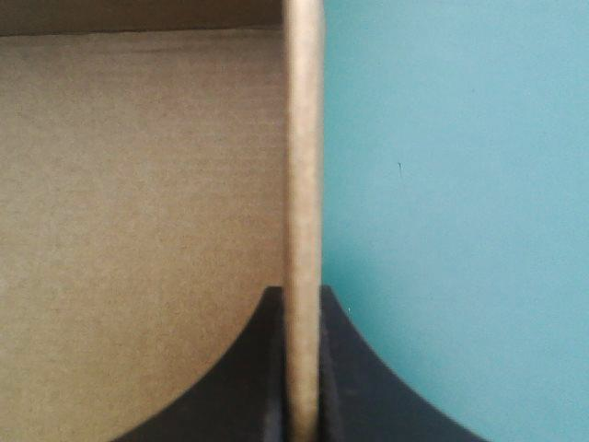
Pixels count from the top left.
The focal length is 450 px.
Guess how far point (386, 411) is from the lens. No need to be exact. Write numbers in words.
Seven centimetres

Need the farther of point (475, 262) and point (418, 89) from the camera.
Point (418, 89)

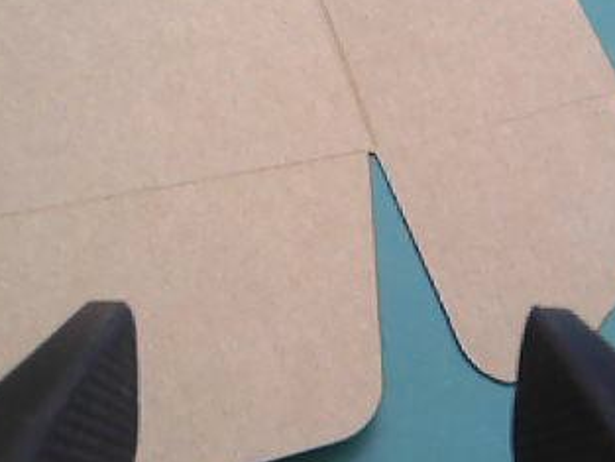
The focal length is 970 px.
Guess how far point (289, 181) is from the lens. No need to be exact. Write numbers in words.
Thirty-five centimetres

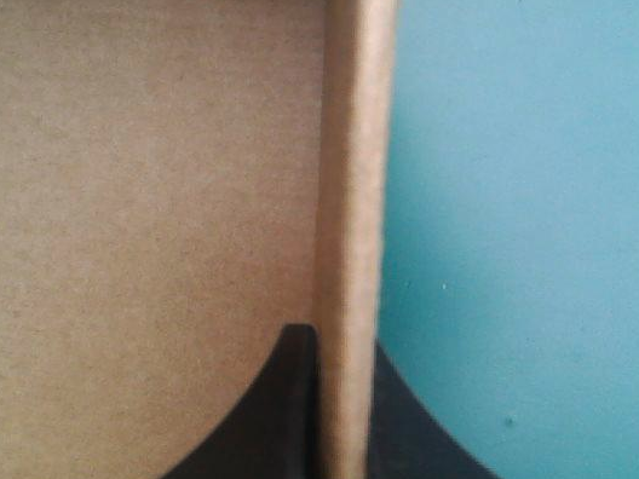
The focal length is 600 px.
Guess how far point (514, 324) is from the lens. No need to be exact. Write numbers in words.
Twenty-four centimetres

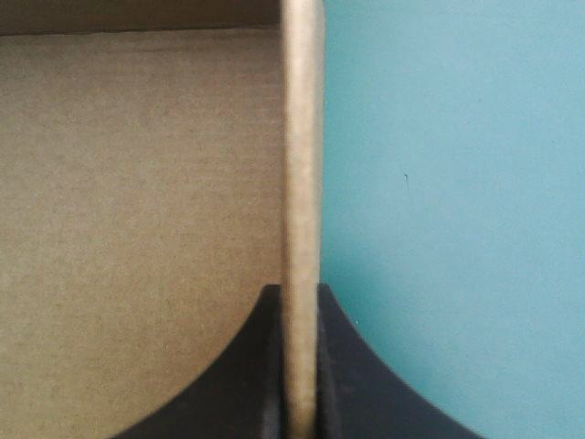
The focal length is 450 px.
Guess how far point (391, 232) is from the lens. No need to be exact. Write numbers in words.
Thirty-five centimetres

